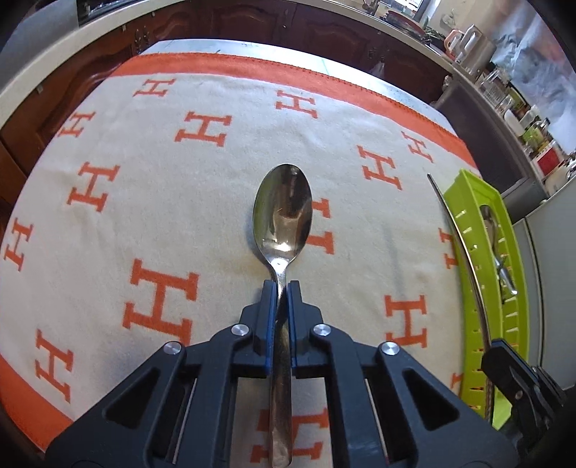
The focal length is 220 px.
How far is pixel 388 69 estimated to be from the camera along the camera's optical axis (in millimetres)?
682

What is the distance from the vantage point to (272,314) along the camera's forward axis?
3.58 inches

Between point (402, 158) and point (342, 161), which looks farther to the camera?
point (402, 158)

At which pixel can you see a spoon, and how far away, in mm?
(282, 208), 141 mm

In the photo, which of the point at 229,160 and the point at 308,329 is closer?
the point at 308,329

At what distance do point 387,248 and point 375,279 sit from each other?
0.029m

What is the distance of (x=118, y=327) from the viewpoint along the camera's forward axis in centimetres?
9.7

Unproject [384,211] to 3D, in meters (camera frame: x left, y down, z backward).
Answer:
(-0.089, -0.013, -0.180)

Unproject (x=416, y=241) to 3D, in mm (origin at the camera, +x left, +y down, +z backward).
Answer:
(-121, 13, -175)

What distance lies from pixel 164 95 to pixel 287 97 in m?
0.141

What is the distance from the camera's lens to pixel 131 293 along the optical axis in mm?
109

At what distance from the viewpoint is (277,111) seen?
0.679 feet

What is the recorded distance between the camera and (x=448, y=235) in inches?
7.49

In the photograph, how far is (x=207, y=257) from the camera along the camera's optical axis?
0.131 metres

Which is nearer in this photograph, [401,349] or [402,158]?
[401,349]

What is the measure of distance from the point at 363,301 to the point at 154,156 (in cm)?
19.5

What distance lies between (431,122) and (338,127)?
10.00 inches

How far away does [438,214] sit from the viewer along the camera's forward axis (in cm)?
19.9
